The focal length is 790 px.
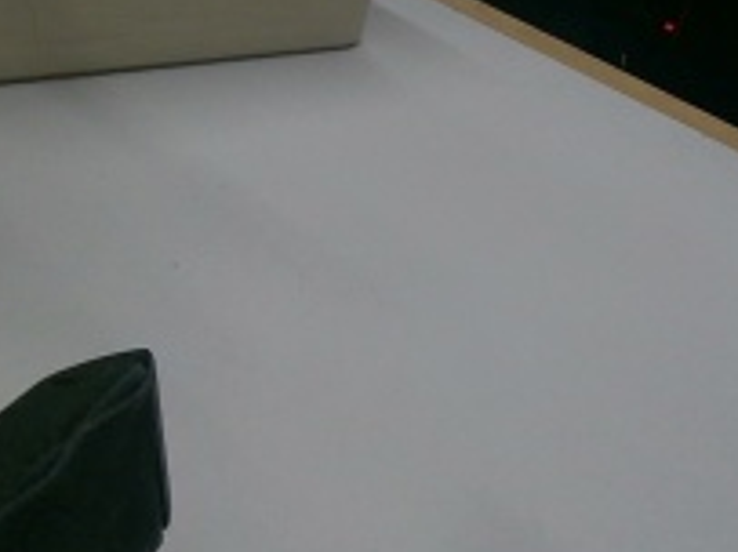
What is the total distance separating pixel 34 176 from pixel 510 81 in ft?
0.890

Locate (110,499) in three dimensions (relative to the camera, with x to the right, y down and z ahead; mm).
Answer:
(-25, 22, 78)

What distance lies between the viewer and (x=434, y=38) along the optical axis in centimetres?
50.1

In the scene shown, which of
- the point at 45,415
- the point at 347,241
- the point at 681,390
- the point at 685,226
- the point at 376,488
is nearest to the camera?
the point at 45,415

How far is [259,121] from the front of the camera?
1.204ft

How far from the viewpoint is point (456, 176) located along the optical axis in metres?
0.356

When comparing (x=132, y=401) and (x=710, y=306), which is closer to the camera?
(x=132, y=401)

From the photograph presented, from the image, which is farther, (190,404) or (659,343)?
(659,343)

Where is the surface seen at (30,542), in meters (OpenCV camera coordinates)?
(-0.028, 0.022, 0.066)

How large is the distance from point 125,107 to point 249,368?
170mm

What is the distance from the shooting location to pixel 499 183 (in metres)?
0.357

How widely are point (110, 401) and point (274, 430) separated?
138mm

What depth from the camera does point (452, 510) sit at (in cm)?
20.2

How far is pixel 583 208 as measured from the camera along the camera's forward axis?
0.351 metres

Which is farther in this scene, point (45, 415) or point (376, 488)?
point (376, 488)

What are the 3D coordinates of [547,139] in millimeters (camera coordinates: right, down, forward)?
(92, -70, 405)

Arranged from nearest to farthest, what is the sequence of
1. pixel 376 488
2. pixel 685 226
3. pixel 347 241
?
pixel 376 488, pixel 347 241, pixel 685 226

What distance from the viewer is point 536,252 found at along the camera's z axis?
1.028 ft

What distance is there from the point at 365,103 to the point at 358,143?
0.044 meters

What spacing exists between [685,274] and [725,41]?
5.618 feet

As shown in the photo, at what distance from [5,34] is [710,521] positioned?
321 mm

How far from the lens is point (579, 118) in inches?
17.24

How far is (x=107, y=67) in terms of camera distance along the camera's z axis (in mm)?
375
